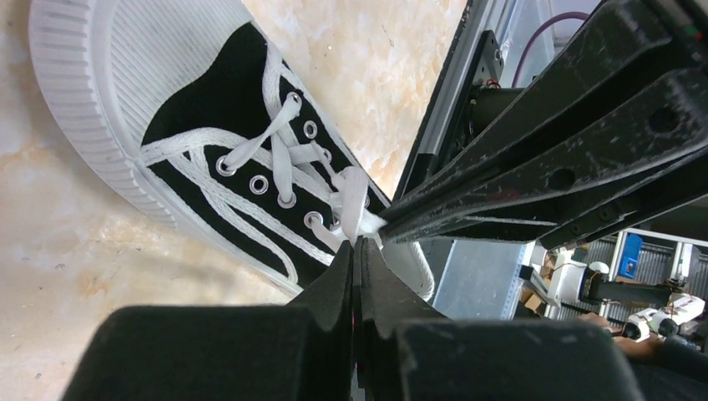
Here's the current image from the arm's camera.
Q1. Please tell me the depth of the spot at pixel (485, 240) as seen from the camera. I need it in centimeters. Return JSON.
A1. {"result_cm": 18.2}

Q2. Please tell me the depth of the spot at pixel (437, 39) as seen from the camera. I need it in centimeters. Return JSON.
A2. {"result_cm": 36.0}

Q3. Please tell me the depth of the spot at pixel (61, 280) as seen from the camera. I need it in centimeters. Return JSON.
A3. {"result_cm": 15.4}

